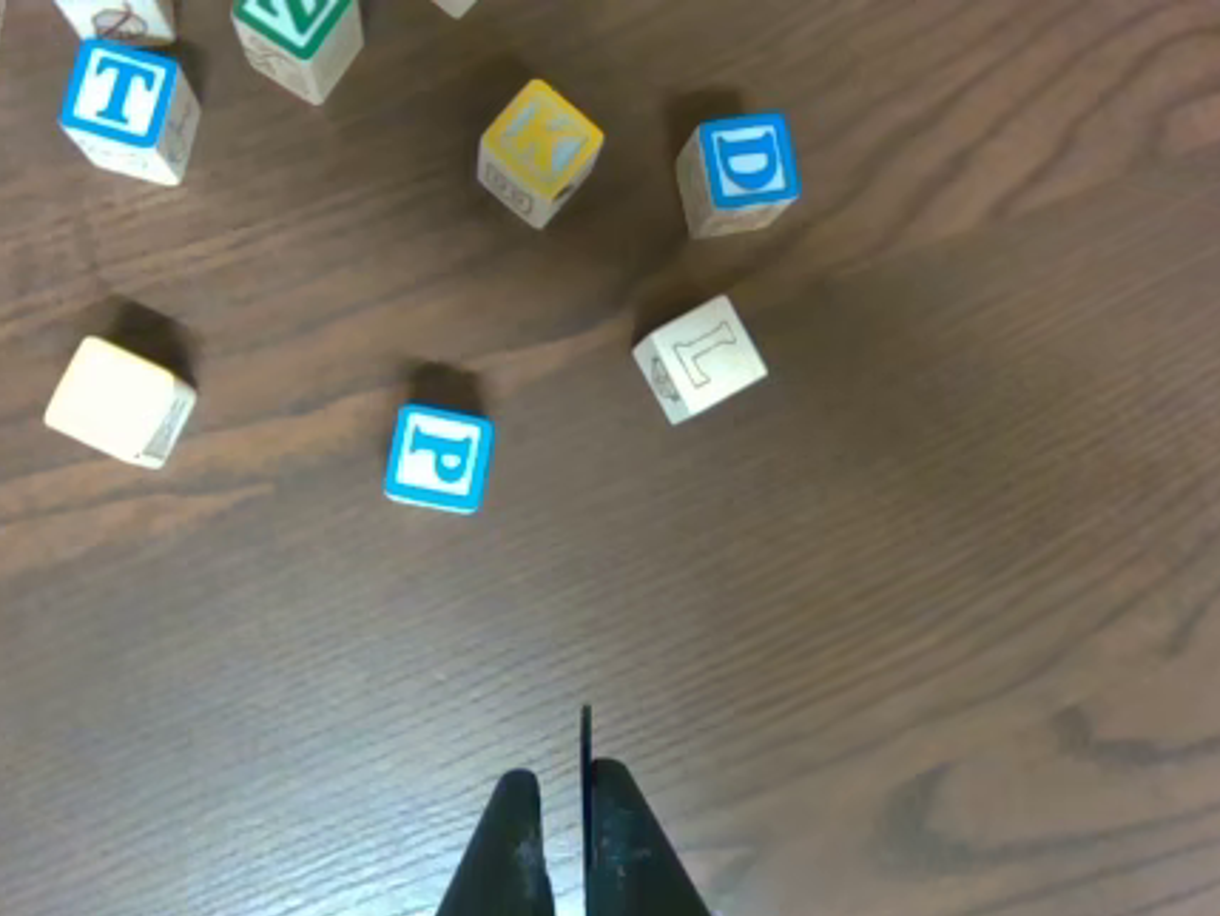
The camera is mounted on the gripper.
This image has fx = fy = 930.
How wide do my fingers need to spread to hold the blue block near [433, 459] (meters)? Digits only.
0.031
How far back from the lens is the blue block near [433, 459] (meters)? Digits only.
0.293
